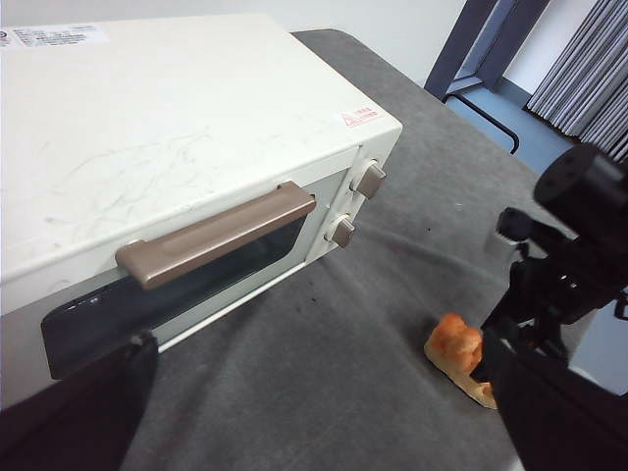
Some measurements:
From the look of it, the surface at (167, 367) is 40.4 centimetres from the camera.
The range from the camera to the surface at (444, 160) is 82.8 centimetres.
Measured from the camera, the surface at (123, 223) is 23.7 centimetres away.
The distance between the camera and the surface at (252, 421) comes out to 39.4 centimetres.
